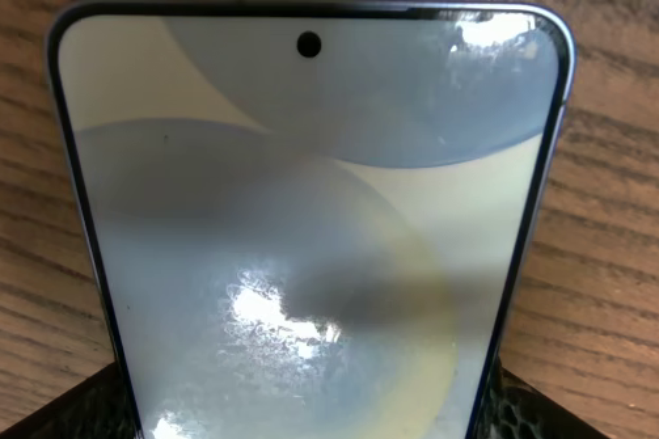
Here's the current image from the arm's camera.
EE vertical move in image to aim at the phone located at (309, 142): Up.
